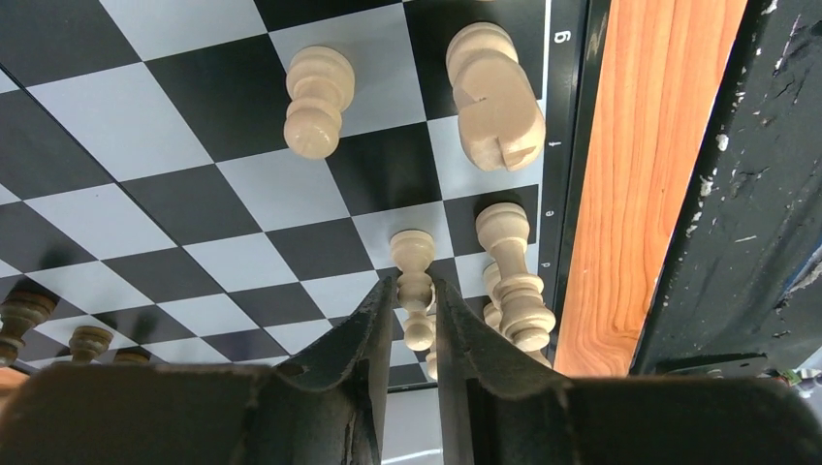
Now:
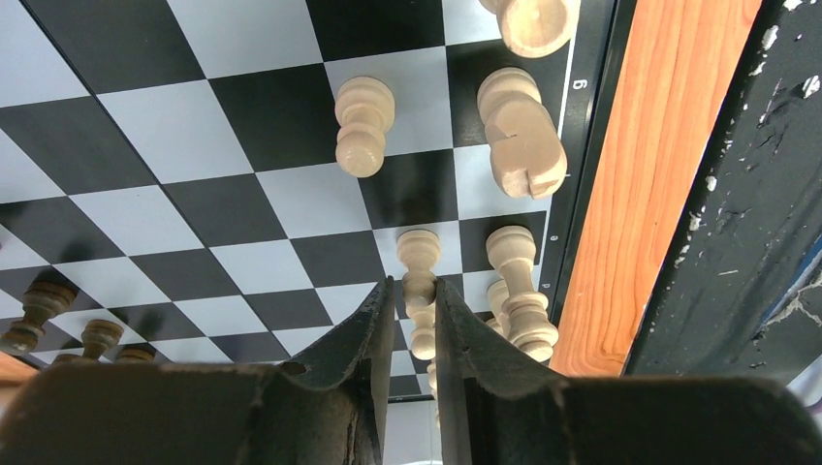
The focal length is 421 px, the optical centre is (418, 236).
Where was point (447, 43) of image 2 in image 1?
[404, 0]
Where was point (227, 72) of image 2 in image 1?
[163, 52]
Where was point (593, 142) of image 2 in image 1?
[583, 103]
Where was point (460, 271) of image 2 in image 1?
[452, 255]
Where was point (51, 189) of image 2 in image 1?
[5, 195]
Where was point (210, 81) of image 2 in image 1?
[147, 64]
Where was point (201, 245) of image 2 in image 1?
[173, 244]
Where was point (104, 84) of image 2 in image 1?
[32, 75]
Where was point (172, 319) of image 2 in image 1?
[159, 321]
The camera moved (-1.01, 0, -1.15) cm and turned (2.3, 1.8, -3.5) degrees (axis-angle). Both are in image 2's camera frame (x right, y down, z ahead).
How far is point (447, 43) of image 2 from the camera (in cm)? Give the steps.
Match in image 1: (404, 0)
Lens distortion: small
Without the rotation = (404, 0) rotated by (-2.3, -1.8, 3.5) degrees = (405, 21)
Disparity in x = 405 − 447 = -42 px
Pixels from centre = 405 − 418 = -13 px
Depth = (focal length × move right − pixels from centre × move ahead) / disparity = (421 × (-1.01) − (-13) × (-1.15)) / (-42) = (-425.21 − 14.95) / (-42) = -440.16 / (-42) = 10.5 cm
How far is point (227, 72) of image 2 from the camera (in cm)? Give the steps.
Match in image 1: (163, 52)
Lens distortion: small
Without the rotation = (163, 52) rotated by (-2.3, -1.8, 3.5) degrees = (161, 53)
Disparity in x = 161 − 227 = -66 px
Pixels from centre = 161 − 418 = -257 px
Depth = (focal length × move right − pixels from centre × move ahead) / disparity = (421 × (-1.01) − (-257) × (-1.15)) / (-66) = (-425.21 − 295.55) / (-66) = -720.76 / (-66) = 10.9 cm
